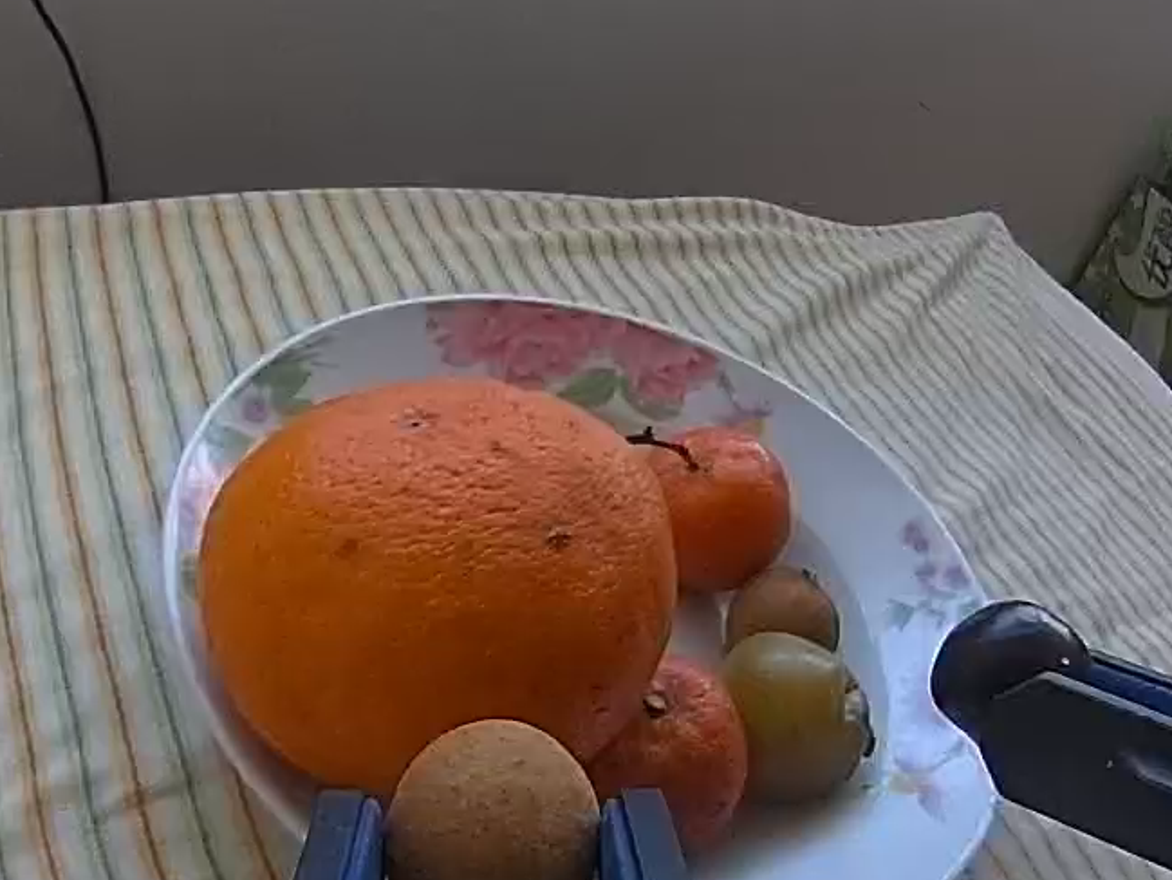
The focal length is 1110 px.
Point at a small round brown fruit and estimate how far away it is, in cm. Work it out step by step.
Position in the image: (488, 832)
Edges: (385, 836), (595, 836)
Apparent size = 595 - 385 = 210 px
Actual size ≈ 2.2 cm
Depth = focal length · actual size / apparent size = 1110 · 2.2 / 210 = 11.6 cm
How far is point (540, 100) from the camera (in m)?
0.533
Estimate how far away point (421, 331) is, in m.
0.258
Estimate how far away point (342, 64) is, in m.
0.479
